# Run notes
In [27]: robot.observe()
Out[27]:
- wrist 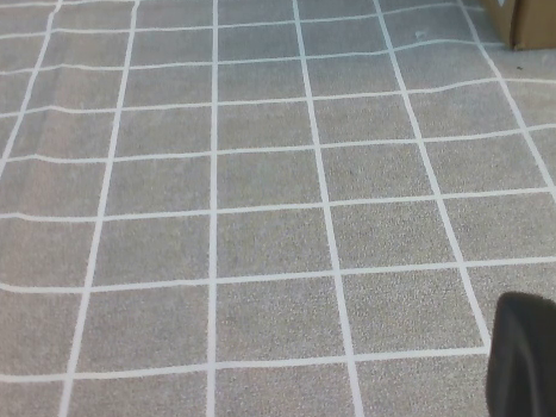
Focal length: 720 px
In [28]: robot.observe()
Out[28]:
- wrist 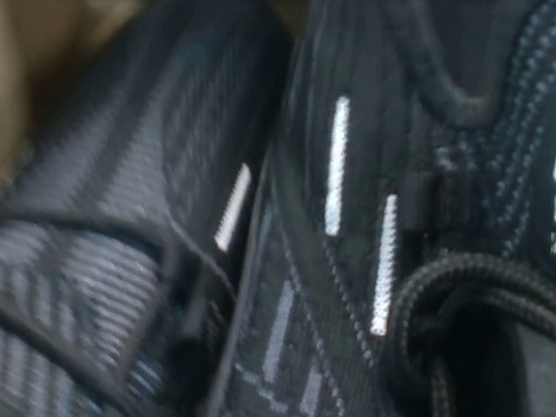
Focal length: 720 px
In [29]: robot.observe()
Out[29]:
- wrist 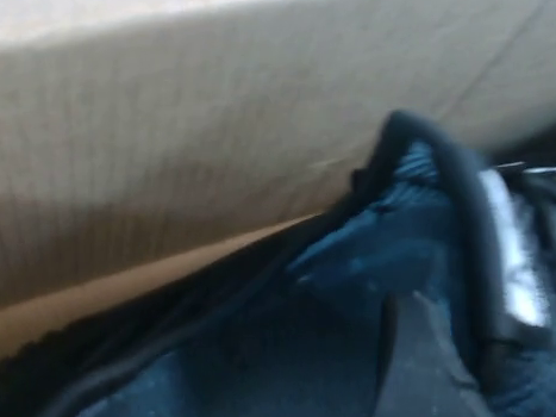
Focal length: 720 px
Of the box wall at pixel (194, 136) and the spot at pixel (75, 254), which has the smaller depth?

the box wall at pixel (194, 136)

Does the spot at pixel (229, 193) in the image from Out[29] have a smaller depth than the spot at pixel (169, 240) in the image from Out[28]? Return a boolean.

false

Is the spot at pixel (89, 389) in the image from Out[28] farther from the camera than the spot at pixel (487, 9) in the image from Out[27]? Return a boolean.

false

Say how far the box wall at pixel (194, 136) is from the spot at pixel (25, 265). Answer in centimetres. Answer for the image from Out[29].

6.2 cm

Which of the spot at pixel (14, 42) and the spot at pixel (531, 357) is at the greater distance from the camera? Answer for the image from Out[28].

the spot at pixel (14, 42)

